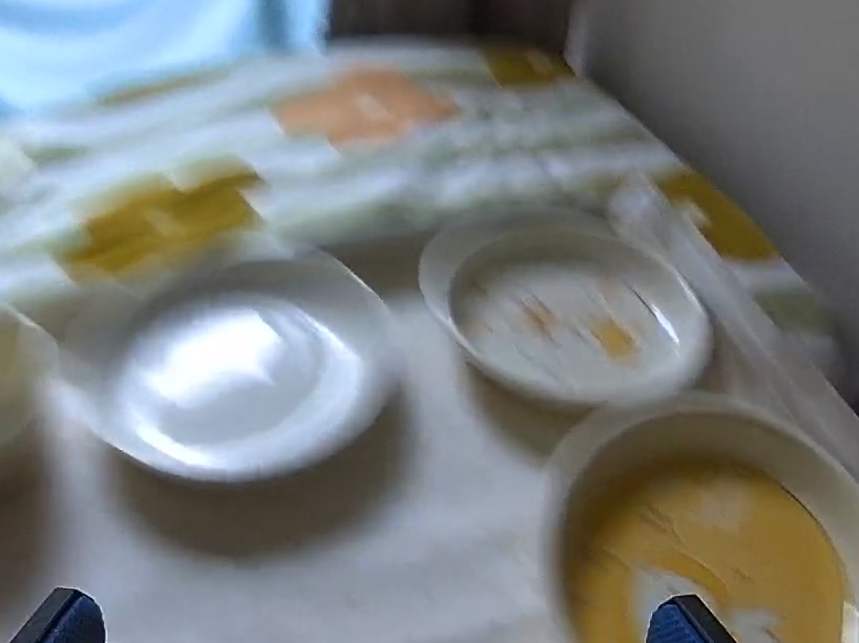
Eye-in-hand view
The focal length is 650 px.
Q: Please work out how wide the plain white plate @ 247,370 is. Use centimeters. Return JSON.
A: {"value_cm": 20.2}
